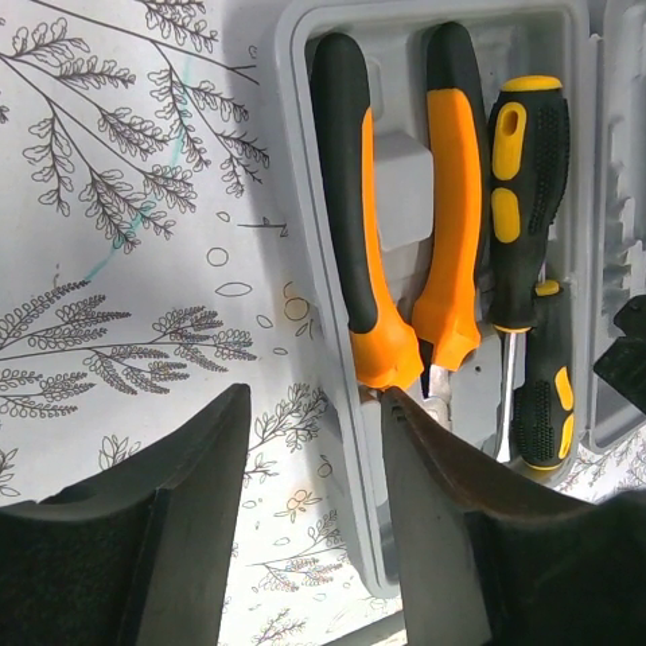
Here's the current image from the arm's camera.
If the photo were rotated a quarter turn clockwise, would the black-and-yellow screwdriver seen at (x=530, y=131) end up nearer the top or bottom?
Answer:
bottom
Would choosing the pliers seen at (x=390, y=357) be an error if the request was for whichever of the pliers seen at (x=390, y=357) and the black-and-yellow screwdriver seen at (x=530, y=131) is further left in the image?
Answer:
no
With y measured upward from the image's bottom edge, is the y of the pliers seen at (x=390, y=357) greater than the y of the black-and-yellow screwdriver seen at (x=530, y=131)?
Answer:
no
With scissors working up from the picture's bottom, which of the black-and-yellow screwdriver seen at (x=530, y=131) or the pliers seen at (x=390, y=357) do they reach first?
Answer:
the pliers
